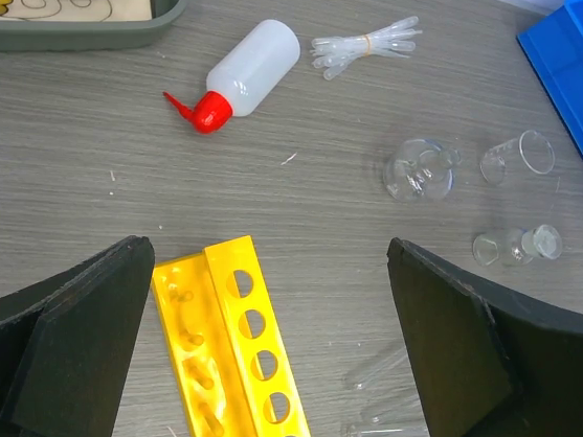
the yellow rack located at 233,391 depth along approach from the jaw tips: 7 mm.
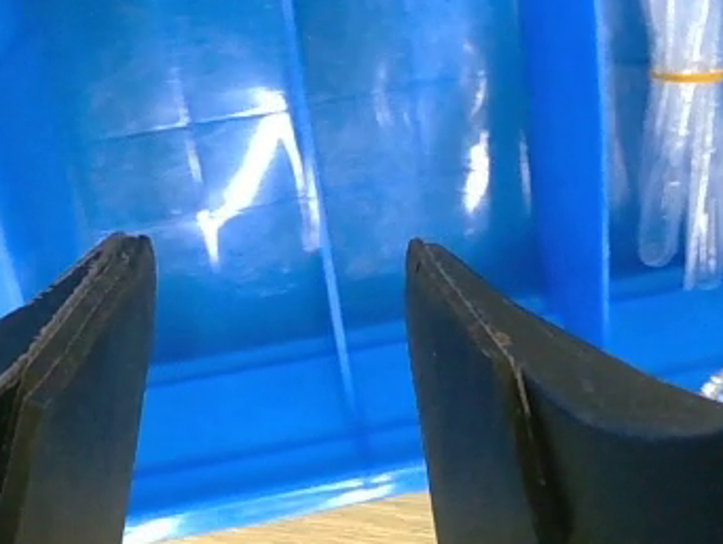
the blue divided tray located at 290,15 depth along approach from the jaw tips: 126 mm.
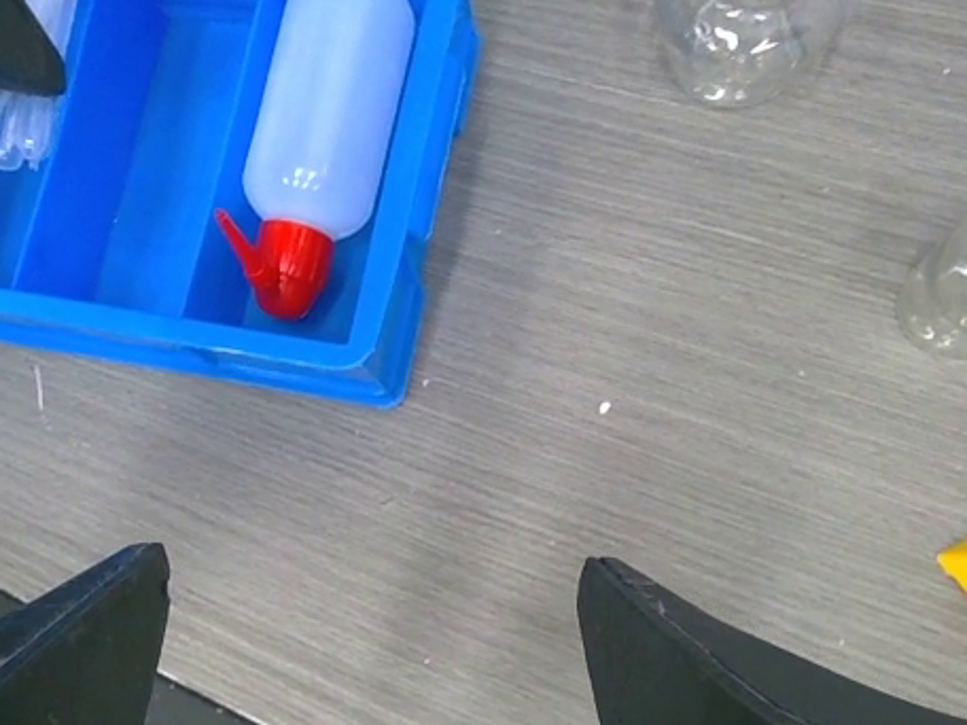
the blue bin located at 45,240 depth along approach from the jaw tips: 242 mm.
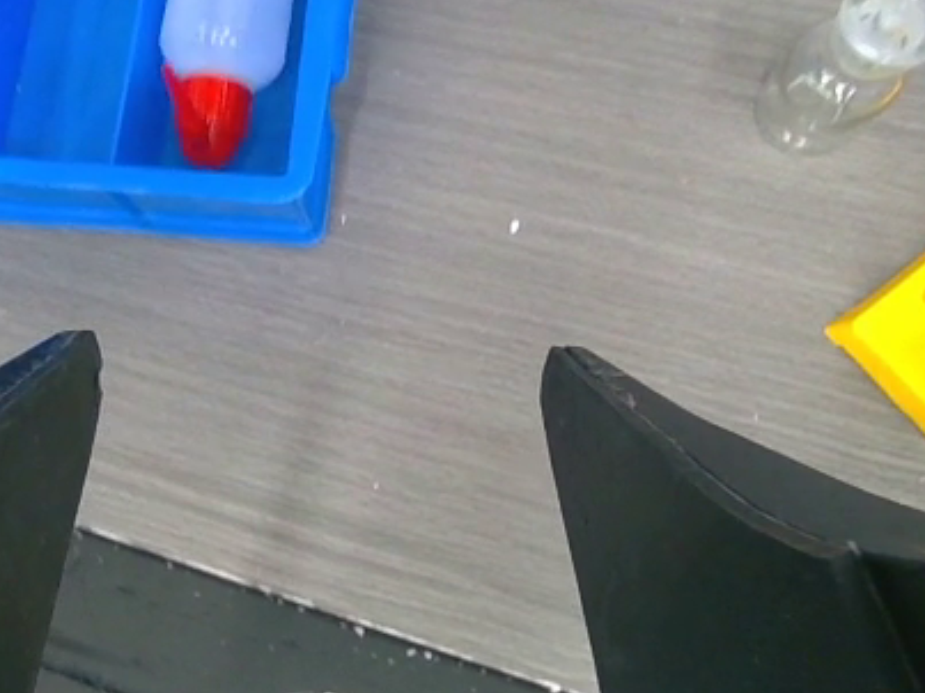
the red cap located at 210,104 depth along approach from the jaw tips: 228 mm.
